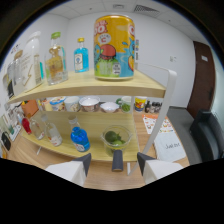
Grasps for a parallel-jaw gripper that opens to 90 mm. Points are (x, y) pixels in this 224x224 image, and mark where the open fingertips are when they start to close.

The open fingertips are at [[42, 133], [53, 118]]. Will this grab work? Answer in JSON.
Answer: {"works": true}

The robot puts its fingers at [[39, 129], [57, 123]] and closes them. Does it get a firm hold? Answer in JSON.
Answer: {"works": true}

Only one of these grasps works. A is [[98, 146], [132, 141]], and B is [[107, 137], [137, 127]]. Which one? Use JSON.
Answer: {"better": "A", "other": "finger_hits_object"}

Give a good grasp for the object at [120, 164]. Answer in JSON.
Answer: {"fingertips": [[105, 154], [135, 146]]}

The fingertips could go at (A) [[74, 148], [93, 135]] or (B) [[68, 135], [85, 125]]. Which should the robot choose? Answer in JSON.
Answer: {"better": "B", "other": "misses"}

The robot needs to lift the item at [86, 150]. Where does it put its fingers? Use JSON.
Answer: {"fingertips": [[62, 132], [89, 126]]}

